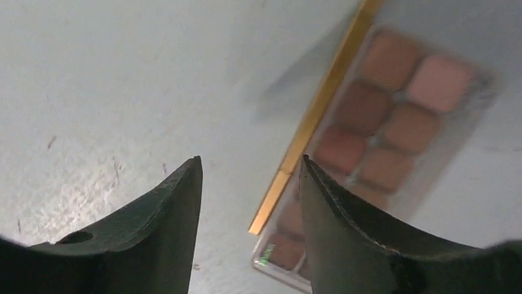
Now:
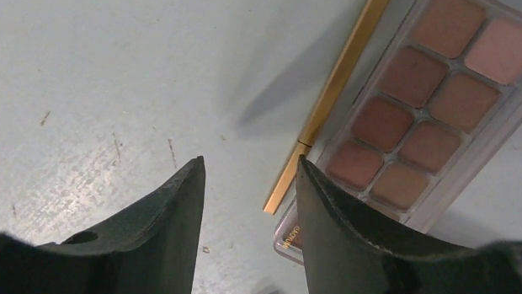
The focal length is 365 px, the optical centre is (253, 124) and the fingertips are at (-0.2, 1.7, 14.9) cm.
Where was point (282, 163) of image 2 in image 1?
[265, 188]
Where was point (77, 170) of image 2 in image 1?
[79, 190]
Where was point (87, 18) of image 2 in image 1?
[92, 55]
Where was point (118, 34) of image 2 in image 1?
[120, 68]
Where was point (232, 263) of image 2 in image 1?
[221, 280]
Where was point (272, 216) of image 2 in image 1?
[256, 236]
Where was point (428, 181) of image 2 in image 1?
[387, 200]
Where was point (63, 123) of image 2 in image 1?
[68, 147]
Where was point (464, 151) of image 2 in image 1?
[416, 172]
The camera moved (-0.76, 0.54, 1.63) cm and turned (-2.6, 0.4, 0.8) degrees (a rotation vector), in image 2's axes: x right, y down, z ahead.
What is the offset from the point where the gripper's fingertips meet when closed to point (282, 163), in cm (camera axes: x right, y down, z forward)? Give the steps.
Match in image 1: (265, 188)
Lens distortion: small
With the camera's turn undone = (265, 188) rotated by (2.6, -0.4, -0.8) degrees = (263, 171)
Shift in x = 263 − 282 = -19 px
Pixels from centre = 263 − 253 = 10 px
Depth = (focal length × move right − pixels from centre × move ahead) / shift = (365 × (-0.76) − 10 × 1.63) / (-19) = (-277.4 − 16.3) / (-19) = -293.7 / (-19) = 15.5 cm
Right of the camera = (x − centre x) × depth / focal length = (282 − 253) × 15.5 / 365 = 1.2 cm
Down from the camera = (y − centre y) × depth / focal length = (163 − 124) × 15.5 / 365 = 1.7 cm
From the fingertips = (right, down, depth) − fingertips = (1.2, 1.7, 15.5) − (-0.2, 1.7, 14.9) = (1.4, 0.0, 0.6) cm
Is that point where the fingertips would close? yes
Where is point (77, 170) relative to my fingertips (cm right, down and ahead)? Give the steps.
Match in image 1: (79, 190)
Lens distortion: small
With the camera's turn undone = (79, 190) rotated by (2.6, -0.4, -0.8) degrees = (78, 176)
Shift in y = 176 − 170 = 6 px, too small to triangulate
Depth ≈ 18.5 cm
Right of the camera = (x − centre x) × depth / focal length = (77 − 253) × 18.5 / 365 = -8.9 cm
Down from the camera = (y − centre y) × depth / focal length = (170 − 124) × 18.5 / 365 = 2.3 cm
From the fingertips = (right, down, depth) − fingertips = (-8.9, 2.3, 18.5) − (-0.2, 1.7, 14.9) = (-8.7, 0.6, 3.6) cm
Is that point where the fingertips would close? no
